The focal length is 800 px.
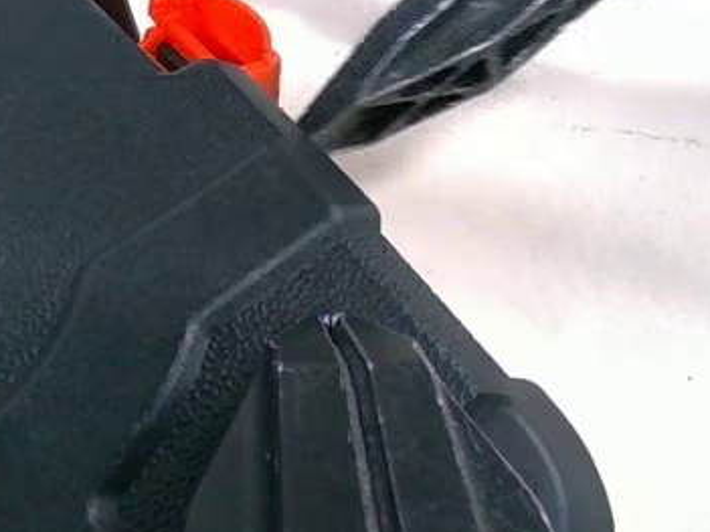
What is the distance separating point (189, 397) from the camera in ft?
0.300

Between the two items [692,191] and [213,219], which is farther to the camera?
[692,191]

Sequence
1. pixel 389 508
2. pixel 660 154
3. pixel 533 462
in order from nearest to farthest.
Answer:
pixel 389 508 → pixel 533 462 → pixel 660 154

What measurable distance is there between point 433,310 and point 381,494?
0.054 m

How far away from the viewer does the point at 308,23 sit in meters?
0.207

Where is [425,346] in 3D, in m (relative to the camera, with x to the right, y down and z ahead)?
(0.010, 0.011, 0.112)

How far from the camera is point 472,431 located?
0.253ft

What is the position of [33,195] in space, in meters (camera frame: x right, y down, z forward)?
(-0.044, -0.010, 0.105)

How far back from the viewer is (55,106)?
11.4 cm

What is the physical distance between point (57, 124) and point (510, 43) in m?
0.081

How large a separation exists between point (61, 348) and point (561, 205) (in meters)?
0.126

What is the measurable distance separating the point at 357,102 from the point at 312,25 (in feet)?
0.252

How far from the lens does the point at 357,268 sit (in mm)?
115

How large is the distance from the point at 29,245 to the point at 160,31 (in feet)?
0.190

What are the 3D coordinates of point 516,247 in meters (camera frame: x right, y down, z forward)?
(0.035, -0.004, 0.178)

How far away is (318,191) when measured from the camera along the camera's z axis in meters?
0.114

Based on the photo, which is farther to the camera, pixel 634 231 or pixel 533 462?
pixel 634 231

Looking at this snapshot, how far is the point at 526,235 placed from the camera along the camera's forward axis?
7.09 inches

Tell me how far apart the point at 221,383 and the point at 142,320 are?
0.014 metres

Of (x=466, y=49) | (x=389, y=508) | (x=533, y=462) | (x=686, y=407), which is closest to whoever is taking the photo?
(x=389, y=508)

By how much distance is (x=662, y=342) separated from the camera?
6.73 inches

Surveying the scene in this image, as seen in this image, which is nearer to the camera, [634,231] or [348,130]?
[348,130]

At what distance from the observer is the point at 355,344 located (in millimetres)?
89
